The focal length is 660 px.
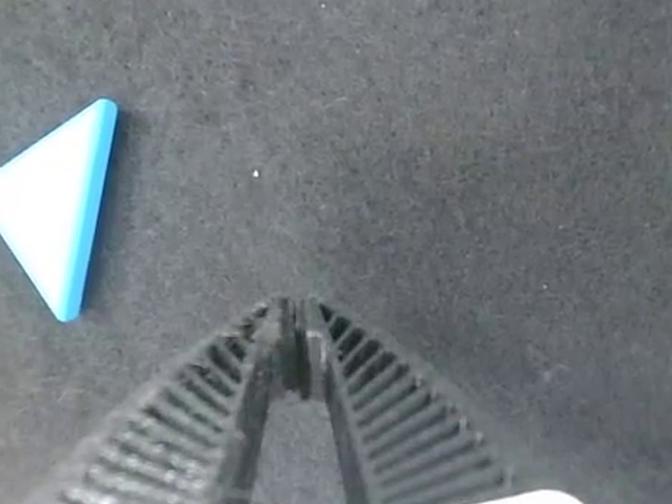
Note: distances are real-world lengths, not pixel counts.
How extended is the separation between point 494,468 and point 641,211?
0.248ft

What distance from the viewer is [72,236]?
5.57 inches

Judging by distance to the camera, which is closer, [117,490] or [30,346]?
[117,490]

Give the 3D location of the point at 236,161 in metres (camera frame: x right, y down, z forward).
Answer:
(-0.022, -0.020, 0.145)

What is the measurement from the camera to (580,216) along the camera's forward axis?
139 millimetres

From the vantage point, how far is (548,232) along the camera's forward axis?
140 millimetres

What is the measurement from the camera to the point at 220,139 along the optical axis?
14.5 cm

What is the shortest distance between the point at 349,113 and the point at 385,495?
8.3 cm

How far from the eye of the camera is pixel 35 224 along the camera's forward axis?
0.141 meters

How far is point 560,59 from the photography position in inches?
5.44

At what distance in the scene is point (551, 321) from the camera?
0.459 ft

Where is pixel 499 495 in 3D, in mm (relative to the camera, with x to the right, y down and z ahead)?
(20, 30, 84)

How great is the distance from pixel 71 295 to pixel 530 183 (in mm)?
100

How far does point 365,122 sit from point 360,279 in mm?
34

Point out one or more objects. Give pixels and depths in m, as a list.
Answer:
- blue triangle (49, 199): 0.141 m

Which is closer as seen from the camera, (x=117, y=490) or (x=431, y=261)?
(x=117, y=490)

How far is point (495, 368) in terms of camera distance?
14.1cm
